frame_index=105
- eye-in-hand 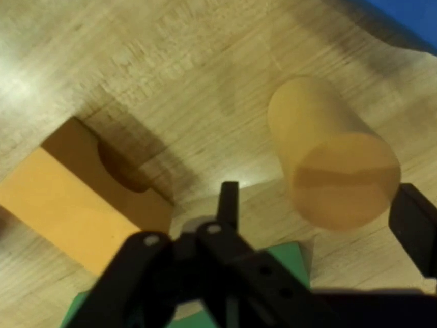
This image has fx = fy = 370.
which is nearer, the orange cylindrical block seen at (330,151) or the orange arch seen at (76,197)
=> orange cylindrical block
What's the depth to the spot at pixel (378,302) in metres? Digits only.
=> 0.088
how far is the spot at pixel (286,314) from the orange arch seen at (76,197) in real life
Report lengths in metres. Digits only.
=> 0.126
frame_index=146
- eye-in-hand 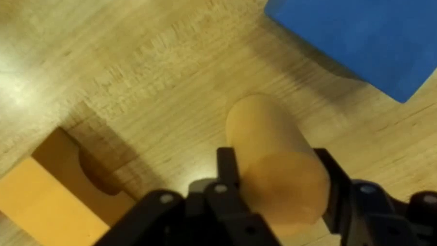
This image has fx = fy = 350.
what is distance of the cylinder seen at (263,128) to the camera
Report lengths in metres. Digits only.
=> 0.161
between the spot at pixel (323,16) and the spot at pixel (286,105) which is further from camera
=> spot at pixel (286,105)
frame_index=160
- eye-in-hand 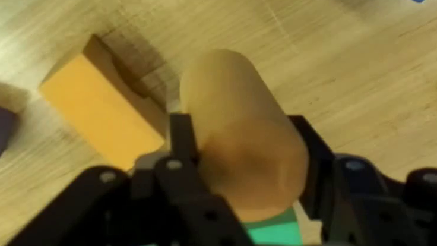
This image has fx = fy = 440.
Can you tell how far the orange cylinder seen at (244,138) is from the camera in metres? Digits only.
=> 0.141
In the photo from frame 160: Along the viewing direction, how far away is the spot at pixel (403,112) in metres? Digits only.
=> 0.308
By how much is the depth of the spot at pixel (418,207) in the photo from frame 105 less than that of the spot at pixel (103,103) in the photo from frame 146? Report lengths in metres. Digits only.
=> 0.069
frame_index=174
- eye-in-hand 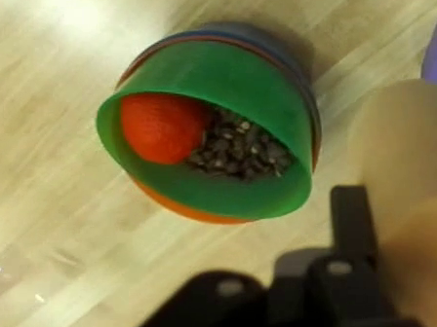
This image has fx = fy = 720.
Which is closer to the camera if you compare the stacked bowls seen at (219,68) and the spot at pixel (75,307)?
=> stacked bowls seen at (219,68)
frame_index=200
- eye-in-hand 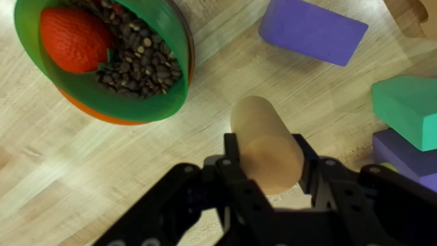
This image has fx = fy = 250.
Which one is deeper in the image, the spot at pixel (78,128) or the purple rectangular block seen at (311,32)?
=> spot at pixel (78,128)
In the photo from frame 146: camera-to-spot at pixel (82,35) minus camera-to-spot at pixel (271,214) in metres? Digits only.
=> 0.049
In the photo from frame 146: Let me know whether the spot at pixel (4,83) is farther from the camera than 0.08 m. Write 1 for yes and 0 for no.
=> 1
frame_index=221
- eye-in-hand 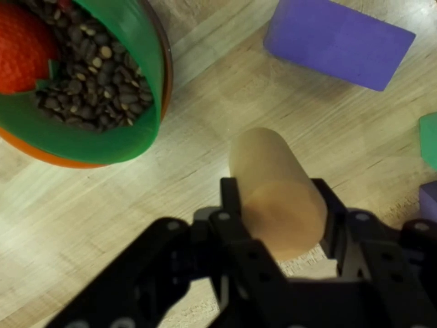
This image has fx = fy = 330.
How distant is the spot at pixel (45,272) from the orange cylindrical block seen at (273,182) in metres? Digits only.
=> 0.296
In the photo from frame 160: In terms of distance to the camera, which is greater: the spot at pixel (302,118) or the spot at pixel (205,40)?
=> spot at pixel (205,40)
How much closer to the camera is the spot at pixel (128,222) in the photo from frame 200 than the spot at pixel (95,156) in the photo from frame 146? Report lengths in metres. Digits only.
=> 0.131
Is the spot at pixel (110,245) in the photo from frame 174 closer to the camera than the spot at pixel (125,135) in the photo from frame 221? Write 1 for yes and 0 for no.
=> 0
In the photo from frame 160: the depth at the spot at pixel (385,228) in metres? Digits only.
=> 0.099
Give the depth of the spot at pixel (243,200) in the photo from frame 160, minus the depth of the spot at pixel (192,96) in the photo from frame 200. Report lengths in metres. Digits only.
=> -0.126
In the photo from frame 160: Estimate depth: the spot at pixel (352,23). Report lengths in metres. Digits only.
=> 0.276
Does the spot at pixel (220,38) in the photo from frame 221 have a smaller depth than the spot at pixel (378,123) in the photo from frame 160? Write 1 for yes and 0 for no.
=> 1
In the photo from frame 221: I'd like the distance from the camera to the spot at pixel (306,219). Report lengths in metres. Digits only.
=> 0.141
